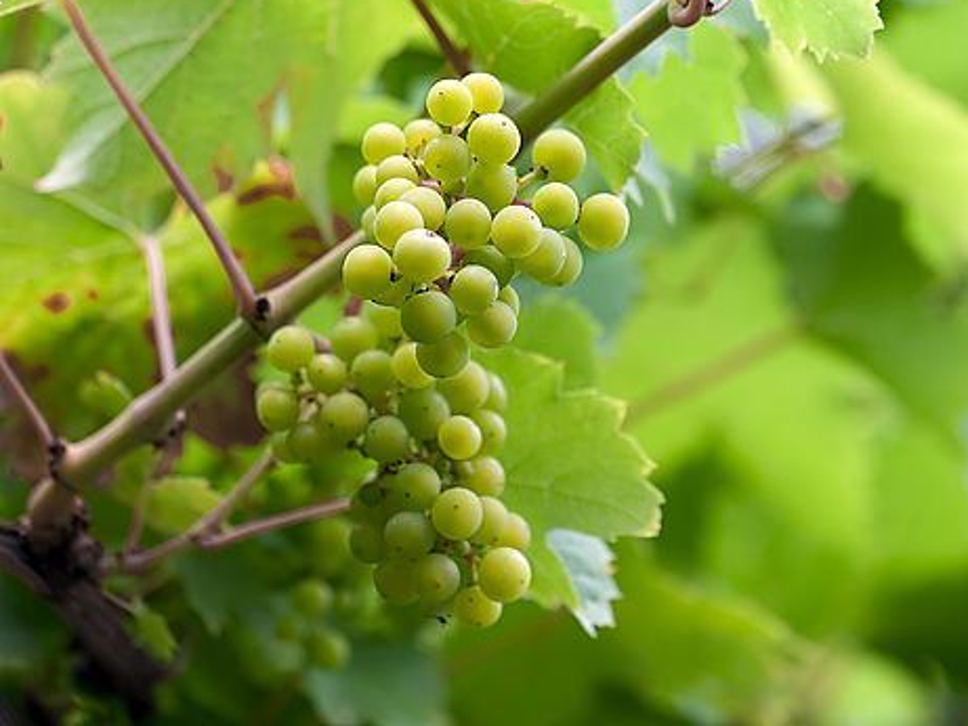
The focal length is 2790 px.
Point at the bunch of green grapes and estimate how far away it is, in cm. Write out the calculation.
Pixel: (433, 343)
Edges: (395, 603), (484, 74)
Size in pixels = √((484 - 395)² + (603 - 74)²) = 536 px
Real size ≈ 13.2 cm
Depth = focal length × real size / size in pixels = 2790 × 13.2 / 536 = 68.7 cm
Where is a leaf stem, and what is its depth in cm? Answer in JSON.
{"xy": [160, 156], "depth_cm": 71.2}
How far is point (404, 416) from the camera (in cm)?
69.4
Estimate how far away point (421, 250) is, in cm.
64.0
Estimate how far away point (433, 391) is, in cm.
69.3
